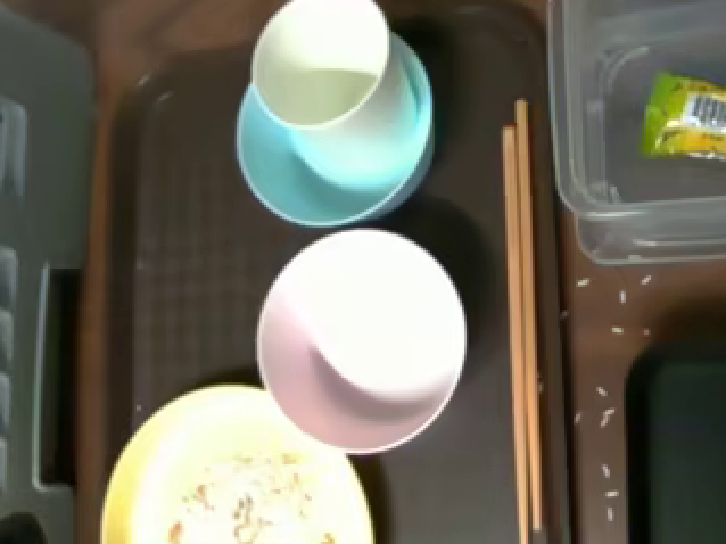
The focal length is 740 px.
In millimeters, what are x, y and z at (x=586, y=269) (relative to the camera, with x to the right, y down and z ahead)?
(123, -1, 402)

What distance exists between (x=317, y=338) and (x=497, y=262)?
0.379ft

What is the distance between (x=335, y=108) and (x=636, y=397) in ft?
0.717

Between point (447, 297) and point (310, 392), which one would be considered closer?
point (447, 297)

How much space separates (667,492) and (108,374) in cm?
36.2

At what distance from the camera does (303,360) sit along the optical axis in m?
0.435

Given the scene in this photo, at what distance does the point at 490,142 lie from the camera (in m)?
0.433

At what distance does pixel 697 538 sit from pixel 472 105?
26.9 centimetres

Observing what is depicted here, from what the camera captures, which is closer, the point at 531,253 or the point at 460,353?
the point at 460,353

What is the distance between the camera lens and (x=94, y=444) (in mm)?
504

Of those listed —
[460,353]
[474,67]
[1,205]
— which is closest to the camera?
[460,353]

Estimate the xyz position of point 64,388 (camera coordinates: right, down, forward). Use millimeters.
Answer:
(-202, 79, 511)

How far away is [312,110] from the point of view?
39.0 centimetres

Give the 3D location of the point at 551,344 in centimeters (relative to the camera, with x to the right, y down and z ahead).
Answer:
(10.4, 4.0, 39.9)

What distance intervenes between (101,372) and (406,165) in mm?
255

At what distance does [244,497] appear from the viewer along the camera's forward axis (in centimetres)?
45.1

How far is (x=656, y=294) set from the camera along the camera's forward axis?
38.5cm

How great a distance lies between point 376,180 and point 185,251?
0.147 m

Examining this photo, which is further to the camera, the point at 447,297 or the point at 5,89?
the point at 5,89

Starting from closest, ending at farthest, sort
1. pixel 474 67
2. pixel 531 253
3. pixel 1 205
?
pixel 531 253
pixel 474 67
pixel 1 205

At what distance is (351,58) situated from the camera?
38.8 centimetres

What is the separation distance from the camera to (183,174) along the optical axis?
51.1cm

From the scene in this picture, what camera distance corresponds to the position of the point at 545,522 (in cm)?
38.7
